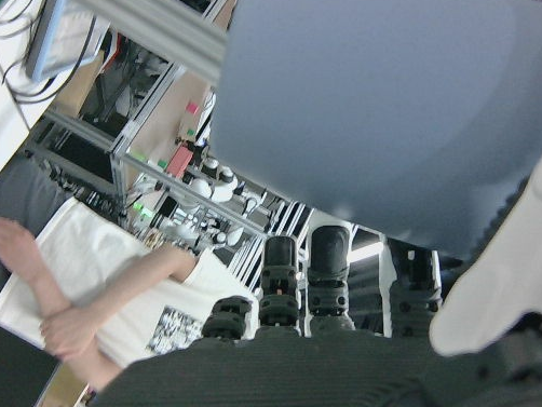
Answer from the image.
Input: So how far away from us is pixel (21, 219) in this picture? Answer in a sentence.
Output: In camera coordinates, pixel (21, 219) has a depth of 1.214 m.
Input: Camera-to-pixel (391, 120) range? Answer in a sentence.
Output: In this image, the depth of pixel (391, 120) is roughly 0.108 m.
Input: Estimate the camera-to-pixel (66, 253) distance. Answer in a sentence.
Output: In camera coordinates, pixel (66, 253) has a depth of 1.226 m.
